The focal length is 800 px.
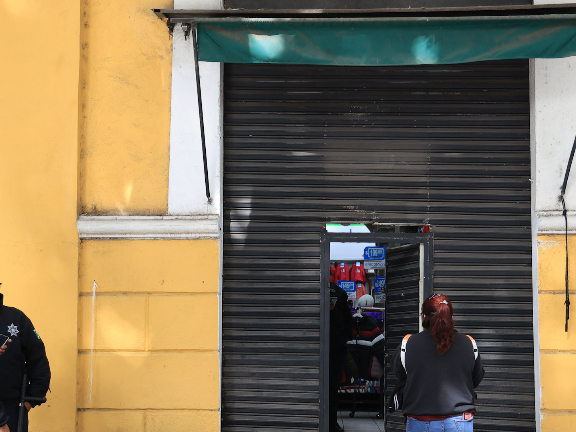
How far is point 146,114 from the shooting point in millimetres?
6727

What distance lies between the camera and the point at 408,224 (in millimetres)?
6845

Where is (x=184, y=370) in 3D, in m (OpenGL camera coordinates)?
(-0.84, -1.26, -6.52)

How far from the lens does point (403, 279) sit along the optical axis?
6963 mm

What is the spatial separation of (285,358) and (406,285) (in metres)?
1.22

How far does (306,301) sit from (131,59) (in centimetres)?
251

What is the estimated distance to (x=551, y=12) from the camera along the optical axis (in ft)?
19.8

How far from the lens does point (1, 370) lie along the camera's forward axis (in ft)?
18.0

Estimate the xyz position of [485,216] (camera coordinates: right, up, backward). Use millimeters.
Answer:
(1660, -10, -6745)

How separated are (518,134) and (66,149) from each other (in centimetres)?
377

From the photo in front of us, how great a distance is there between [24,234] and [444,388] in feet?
11.8

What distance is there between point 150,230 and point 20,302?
3.96 ft

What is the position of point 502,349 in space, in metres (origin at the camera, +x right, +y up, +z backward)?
(1.77, -1.10, -6.62)

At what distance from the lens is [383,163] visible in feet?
22.5

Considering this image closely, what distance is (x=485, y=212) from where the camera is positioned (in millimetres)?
6750

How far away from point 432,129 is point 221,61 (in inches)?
74.3

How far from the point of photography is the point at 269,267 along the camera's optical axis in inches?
270

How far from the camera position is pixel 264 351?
6.78m
